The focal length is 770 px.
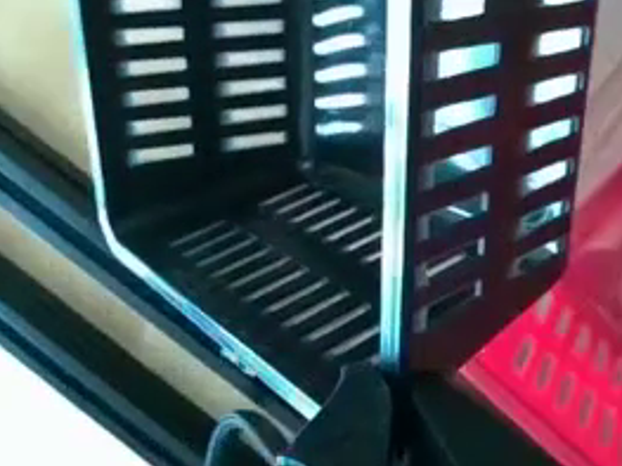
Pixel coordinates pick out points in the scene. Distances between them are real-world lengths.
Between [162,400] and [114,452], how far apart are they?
0.145 feet

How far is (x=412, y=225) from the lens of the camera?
3.92 inches

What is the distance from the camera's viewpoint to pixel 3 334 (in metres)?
0.30

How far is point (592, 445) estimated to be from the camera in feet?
0.61

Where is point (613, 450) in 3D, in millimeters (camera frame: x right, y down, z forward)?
(77, 55, 188)

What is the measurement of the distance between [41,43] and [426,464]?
0.765 feet

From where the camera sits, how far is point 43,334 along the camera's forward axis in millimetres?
296

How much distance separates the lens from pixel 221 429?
0.928 feet

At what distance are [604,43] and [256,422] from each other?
0.17 meters

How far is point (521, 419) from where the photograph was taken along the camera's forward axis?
7.02 inches

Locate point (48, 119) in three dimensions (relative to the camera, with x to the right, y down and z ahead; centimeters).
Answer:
(-9.4, -4.0, 28.0)

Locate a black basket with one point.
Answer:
(313, 79)

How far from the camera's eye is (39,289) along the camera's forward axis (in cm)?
30.4

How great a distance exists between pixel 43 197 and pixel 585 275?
18.6 centimetres

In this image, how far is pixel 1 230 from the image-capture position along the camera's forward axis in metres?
0.30
